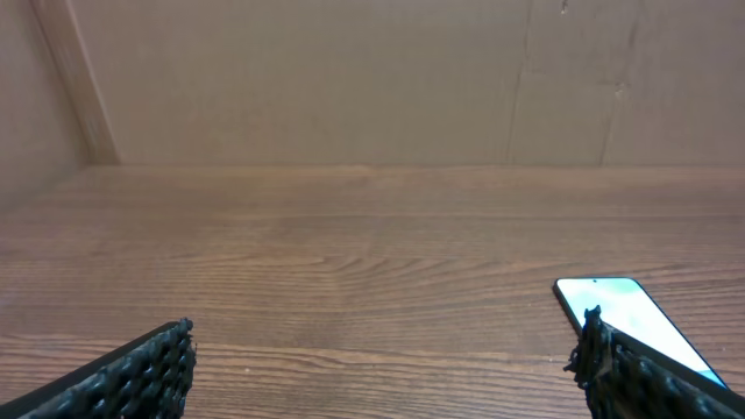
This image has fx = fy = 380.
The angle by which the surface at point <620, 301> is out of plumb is 89 degrees.
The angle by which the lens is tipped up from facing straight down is 60 degrees.
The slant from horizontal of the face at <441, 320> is 0 degrees.
